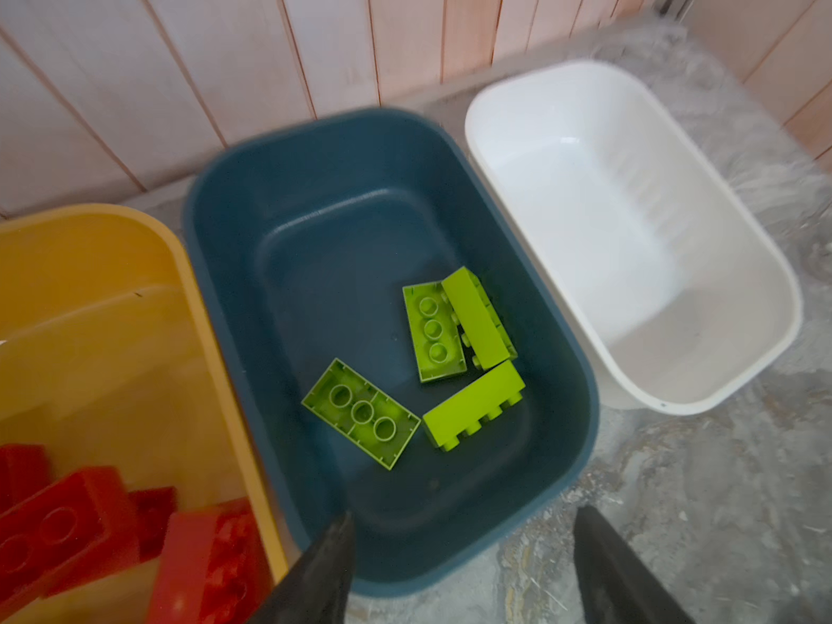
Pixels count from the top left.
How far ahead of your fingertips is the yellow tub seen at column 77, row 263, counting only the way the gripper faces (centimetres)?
12.6 centimetres
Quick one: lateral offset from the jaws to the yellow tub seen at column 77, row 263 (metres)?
left by 0.213 metres
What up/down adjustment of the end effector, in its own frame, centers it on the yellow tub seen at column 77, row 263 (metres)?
up by 0.028 metres
